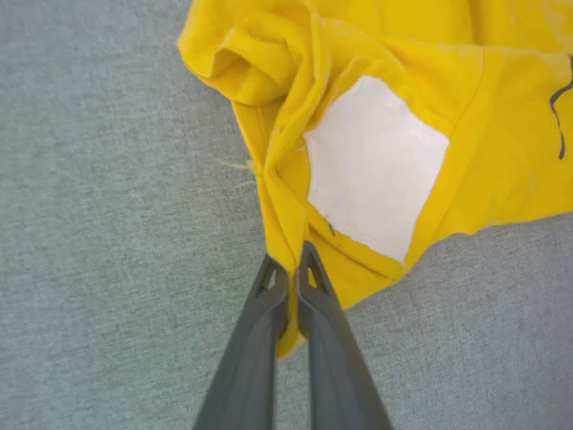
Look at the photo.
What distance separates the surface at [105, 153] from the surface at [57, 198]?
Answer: 2.6 cm
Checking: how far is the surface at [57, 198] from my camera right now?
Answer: 12.0 cm
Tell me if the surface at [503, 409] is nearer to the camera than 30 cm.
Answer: yes
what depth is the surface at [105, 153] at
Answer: 12.5 cm
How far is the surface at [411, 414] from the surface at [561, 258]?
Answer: 13.2 cm
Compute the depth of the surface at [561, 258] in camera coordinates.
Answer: 16.4 cm
